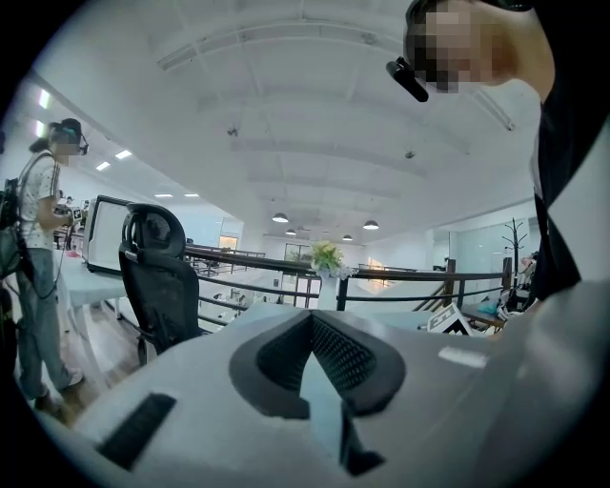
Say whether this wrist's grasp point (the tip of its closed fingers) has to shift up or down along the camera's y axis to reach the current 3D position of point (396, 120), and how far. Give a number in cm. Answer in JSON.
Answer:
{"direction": "up", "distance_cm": 228.4}

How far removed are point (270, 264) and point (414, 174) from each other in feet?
14.282

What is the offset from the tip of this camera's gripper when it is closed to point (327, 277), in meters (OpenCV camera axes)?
(0.077, 0.105, 0.511)

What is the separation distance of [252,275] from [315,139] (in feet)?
16.898

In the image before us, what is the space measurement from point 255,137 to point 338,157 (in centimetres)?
208.8

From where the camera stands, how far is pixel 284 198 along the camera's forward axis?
18.208ft

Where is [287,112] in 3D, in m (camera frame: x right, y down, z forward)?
(-0.391, -2.442, 2.172)

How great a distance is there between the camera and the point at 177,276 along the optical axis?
1.093 feet

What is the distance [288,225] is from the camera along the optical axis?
6.546m

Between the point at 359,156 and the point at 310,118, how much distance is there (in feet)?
5.048

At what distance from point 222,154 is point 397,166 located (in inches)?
178.19

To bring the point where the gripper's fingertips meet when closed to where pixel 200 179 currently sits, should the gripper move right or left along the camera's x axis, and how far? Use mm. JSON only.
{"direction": "left", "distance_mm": 2463}

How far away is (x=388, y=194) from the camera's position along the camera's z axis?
4587 millimetres

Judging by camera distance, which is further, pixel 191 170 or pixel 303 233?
pixel 303 233

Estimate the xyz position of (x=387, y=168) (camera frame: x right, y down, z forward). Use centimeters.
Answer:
(213.3, -198.9, 335.0)

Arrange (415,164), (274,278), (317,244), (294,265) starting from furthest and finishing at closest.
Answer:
(274,278), (415,164), (294,265), (317,244)

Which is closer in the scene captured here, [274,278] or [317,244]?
[317,244]

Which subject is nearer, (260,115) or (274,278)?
(260,115)

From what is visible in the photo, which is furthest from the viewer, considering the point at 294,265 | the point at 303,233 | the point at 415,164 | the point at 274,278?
the point at 274,278

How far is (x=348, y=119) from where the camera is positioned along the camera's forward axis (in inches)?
86.19

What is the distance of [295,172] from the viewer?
422.8 centimetres

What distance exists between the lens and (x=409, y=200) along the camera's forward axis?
4146 mm

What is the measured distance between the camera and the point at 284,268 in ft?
3.359

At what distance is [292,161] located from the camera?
372.1 cm

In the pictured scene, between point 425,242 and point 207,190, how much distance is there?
6182mm

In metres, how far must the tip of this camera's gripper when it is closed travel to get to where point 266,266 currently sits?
0.980

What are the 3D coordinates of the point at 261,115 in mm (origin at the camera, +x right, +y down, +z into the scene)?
(-912, -2485, 2224)
